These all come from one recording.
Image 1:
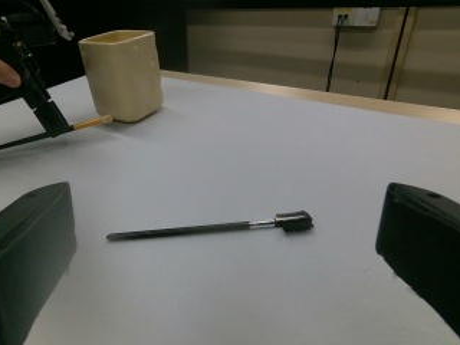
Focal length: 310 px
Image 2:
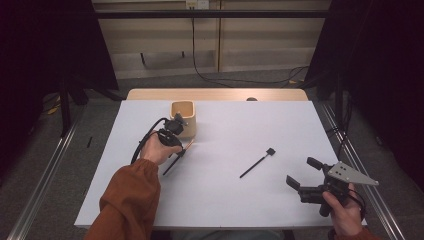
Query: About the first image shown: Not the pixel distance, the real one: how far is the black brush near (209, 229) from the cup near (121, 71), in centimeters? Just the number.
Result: 25
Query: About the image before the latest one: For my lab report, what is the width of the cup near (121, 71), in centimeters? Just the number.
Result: 10
